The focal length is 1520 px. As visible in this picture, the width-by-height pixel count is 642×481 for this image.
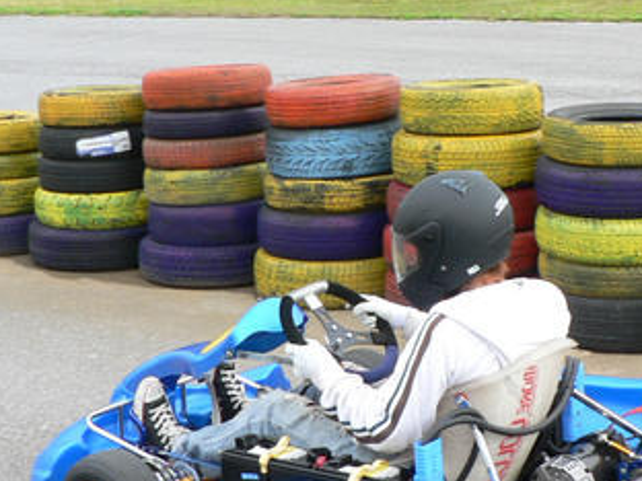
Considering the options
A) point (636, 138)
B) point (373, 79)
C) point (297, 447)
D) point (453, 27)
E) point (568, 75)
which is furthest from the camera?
point (453, 27)

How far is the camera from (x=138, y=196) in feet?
32.3

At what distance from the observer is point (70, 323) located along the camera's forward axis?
8693 millimetres

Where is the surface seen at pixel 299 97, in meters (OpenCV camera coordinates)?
(-0.12, -0.81, 8.55)

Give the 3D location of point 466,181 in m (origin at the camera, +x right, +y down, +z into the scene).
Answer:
(0.47, -0.19, 4.86)

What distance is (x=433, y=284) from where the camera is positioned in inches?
191

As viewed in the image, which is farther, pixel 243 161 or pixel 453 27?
pixel 453 27

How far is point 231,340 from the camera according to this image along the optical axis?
5.95 m

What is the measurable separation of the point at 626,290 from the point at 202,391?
8.41ft

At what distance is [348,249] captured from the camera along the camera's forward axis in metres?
8.58

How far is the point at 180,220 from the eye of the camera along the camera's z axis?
9262 mm

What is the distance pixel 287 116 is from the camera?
28.1ft

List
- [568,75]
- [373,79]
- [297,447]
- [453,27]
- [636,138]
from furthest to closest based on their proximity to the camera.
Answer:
[453,27] > [568,75] > [373,79] > [636,138] > [297,447]

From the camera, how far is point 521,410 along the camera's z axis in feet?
16.0

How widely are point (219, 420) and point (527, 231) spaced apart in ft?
9.40

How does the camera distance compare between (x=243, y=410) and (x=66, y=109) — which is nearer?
(x=243, y=410)

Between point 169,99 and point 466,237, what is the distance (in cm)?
482

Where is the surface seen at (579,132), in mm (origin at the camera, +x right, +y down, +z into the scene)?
(1295, -540, 7543)

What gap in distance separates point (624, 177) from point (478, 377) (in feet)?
9.78

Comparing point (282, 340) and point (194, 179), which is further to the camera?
point (194, 179)

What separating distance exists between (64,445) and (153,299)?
3.32m

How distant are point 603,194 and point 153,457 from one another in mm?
2909

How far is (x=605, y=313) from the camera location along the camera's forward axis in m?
7.57
